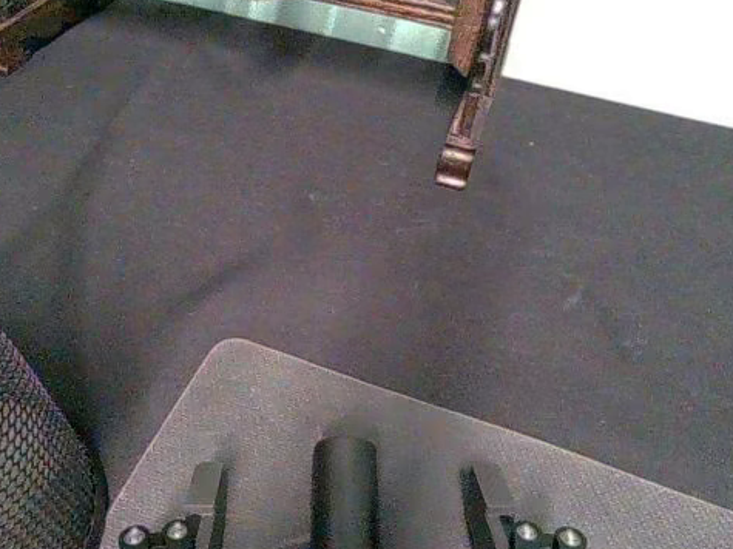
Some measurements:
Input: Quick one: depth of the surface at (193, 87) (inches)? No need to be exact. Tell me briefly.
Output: The depth of the surface at (193, 87) is 13 in.
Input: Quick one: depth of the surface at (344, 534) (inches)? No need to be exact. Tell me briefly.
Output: The depth of the surface at (344, 534) is 6 in.
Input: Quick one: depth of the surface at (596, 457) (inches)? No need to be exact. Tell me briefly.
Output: The depth of the surface at (596, 457) is 8 in.
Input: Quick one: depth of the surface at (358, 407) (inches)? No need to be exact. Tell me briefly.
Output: The depth of the surface at (358, 407) is 8 in.
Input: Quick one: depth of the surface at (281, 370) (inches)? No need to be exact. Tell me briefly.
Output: The depth of the surface at (281, 370) is 8 in.
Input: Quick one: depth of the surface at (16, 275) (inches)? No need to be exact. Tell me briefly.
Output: The depth of the surface at (16, 275) is 9 in.
